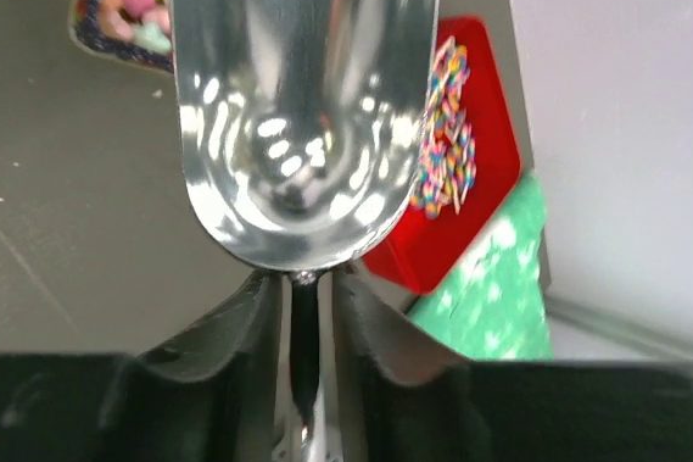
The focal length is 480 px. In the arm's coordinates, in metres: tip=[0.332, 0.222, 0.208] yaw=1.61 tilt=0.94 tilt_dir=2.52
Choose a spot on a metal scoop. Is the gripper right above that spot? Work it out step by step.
Metal scoop: pixel (305, 1)
Going straight down, the gripper lands at: (108, 188)
Gap right in the image ~ -0.021 m (as if seen from straight overhead; perspective puts the point's pixel right of the landing spot)
Gap up in the image ~ 0.071 m
Image right, in the arm's axes = (cos(yaw), sin(yaw)) = (cos(1.61), sin(1.61)) = (-0.039, 0.999)
Image up, in the arm's axes = (-sin(yaw), cos(yaw)) = (-0.999, -0.039)
Move = gap right * image right + gap up * image up = -0.021 * (-0.039, 0.999) + 0.071 * (-0.999, -0.039) = (-0.070, -0.024) m
Target = tip + move = (0.332, 0.222) + (-0.070, -0.024) = (0.262, 0.198) m
Distance to move = sqrt((-0.070)**2 + (-0.024)**2) = 0.074 m
Lined up (within 0.02 m)? 0.074 >= 0.02, so no
